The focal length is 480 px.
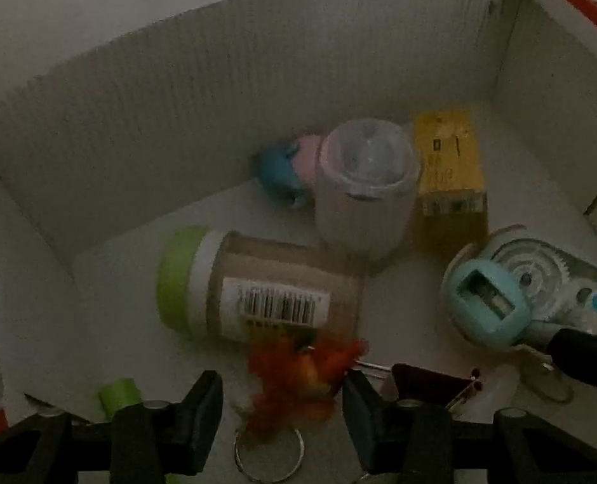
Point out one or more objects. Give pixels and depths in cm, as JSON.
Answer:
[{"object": "cardboard box", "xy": [224, 56], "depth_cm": 17.6}, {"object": "red-orange keychain toy", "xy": [297, 376], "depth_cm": 15.0}]

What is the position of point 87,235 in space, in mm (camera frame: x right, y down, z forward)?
(-102, -4, 215)

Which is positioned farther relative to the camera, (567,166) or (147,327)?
(567,166)

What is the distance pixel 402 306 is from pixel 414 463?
0.137 m

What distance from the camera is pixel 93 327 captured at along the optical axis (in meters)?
0.204

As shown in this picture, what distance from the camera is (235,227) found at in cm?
23.0

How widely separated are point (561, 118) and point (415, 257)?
0.114m

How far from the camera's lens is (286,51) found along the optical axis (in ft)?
0.614

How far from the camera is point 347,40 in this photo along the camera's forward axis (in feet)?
0.640

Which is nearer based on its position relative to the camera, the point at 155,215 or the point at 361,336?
the point at 361,336

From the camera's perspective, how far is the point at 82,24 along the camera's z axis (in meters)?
0.806

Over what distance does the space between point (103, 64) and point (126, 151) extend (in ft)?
0.145

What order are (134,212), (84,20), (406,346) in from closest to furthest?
(406,346)
(134,212)
(84,20)

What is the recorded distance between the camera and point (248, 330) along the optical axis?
0.171 meters

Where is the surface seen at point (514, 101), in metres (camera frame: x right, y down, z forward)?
(0.127, -0.084, 0.251)

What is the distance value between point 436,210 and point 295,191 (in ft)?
0.213

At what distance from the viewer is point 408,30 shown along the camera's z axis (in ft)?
0.667

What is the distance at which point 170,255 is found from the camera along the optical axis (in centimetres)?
17.6
